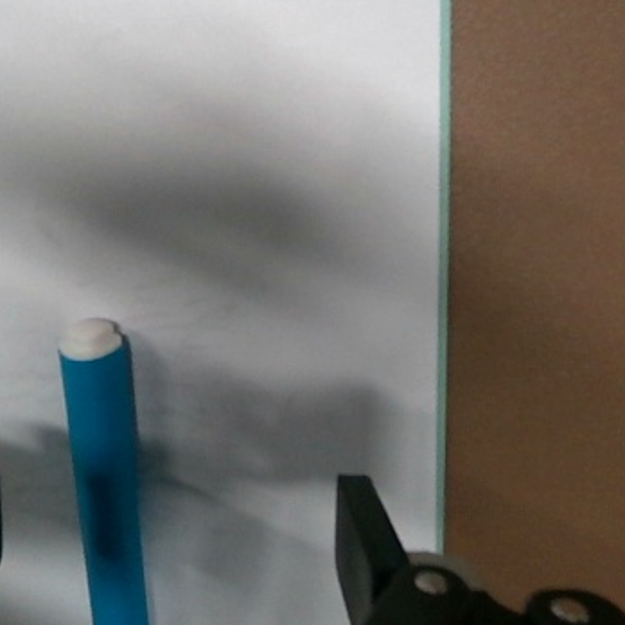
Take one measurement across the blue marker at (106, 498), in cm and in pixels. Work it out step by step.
Physical size ~ 1.5 cm
Edges: (78, 501), (137, 495)
Apparent size = sqrt((137 - 78)**2 + (501 - 495)**2) = 59 px
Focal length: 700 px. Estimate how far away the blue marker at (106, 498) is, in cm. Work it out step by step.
Depth = focal length * physical size / apparent size = 700 * 1.5 / 59 = 17.8 cm
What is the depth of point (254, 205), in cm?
17.1
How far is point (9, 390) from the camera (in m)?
0.18
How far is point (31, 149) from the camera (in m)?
0.17
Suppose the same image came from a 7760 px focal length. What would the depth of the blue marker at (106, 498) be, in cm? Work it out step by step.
Depth = focal length * physical size / apparent size = 7760 * 1.5 / 59 = 197.3 cm
